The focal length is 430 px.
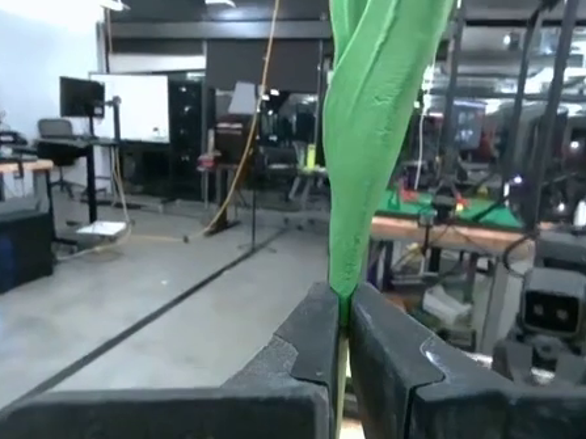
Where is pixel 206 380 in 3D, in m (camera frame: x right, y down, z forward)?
(-0.424, 0.791, 2.070)

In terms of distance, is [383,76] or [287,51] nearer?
[383,76]

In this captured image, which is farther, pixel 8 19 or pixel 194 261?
pixel 8 19

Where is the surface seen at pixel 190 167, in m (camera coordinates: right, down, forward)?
(-1.270, -0.650, 5.330)

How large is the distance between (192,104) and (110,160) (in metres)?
1.171

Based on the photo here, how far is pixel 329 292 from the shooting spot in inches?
3.83

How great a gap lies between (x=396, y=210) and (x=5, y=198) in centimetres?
320.6

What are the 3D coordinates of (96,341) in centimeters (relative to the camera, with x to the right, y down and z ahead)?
(-111.8, 69.4, 241.3)

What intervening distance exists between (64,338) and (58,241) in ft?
5.791

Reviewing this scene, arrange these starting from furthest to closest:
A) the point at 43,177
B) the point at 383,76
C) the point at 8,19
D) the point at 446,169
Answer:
the point at 8,19 → the point at 43,177 → the point at 446,169 → the point at 383,76

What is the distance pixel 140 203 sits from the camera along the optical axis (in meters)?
5.650

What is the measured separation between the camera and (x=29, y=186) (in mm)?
3592

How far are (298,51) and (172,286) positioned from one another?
3122 millimetres

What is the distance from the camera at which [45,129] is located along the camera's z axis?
427.9 cm

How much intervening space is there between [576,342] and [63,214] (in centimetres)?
512.9

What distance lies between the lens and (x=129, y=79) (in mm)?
5198

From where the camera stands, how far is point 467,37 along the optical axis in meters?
4.677

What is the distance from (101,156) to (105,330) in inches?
119.75

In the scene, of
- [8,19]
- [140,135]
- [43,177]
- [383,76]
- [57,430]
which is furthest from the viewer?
[140,135]

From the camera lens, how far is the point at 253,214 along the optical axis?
15.622 ft

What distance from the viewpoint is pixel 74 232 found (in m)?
4.080

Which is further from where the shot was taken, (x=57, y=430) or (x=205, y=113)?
(x=205, y=113)

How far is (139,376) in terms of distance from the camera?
2.078 m
